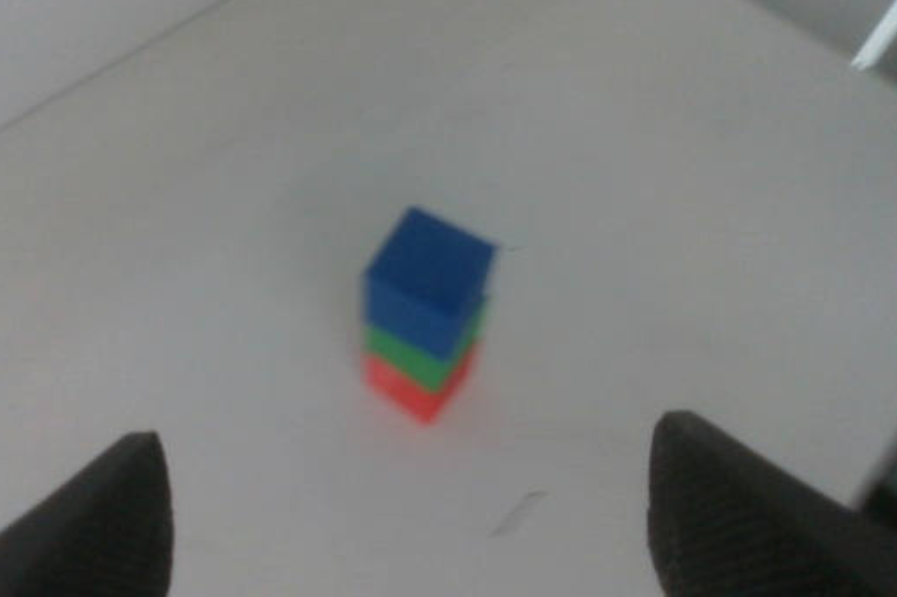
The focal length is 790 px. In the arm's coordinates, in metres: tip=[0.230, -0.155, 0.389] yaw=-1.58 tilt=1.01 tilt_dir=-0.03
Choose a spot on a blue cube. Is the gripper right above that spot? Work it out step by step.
Blue cube: at (429, 280)
Going straight down, the gripper lands: below the image
Gap right in the image ≈ 0.019 m
Gap up in the image ≈ 0.187 m
Image right, in the arm's axes = (cos(yaw), sin(yaw)) = (cos(-1.58), sin(-1.58)) = (-0.009, -1.000)
Image up, in the arm's axes = (-sin(yaw), cos(yaw)) = (1.000, -0.009)
Move = gap right * image right + gap up * image up = 0.019 * (-0.009, -1.000) + 0.187 * (1.000, -0.009) = (0.187, -0.021) m
Goal = tip + move = (0.230, -0.155) + (0.187, -0.021) = (0.417, -0.176) m
Length of the move = sqrt(0.187^2 + (-0.021)^2) = 0.188 m
Lined up (within 0.02 m)? 0.188 >= 0.02, so no
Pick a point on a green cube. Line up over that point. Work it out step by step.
Green cube: at (415, 355)
Going straight down, the gripper lands: below the image
Gap right in the image ≈ 0.013 m
Gap up in the image ≈ 0.177 m
Image right, in the arm's axes = (cos(yaw), sin(yaw)) = (cos(-1.58), sin(-1.58)) = (-0.009, -1.000)
Image up, in the arm's axes = (-sin(yaw), cos(yaw)) = (1.000, -0.009)
Move = gap right * image right + gap up * image up = 0.013 * (-0.009, -1.000) + 0.177 * (1.000, -0.009) = (0.177, -0.015) m
Goal = tip + move = (0.230, -0.155) + (0.177, -0.015) = (0.407, -0.170) m
Length of the move = sqrt(0.177^2 + (-0.015)^2) = 0.178 m
Lined up before the move (within 0.02 m)? 0.178 >= 0.02, so no
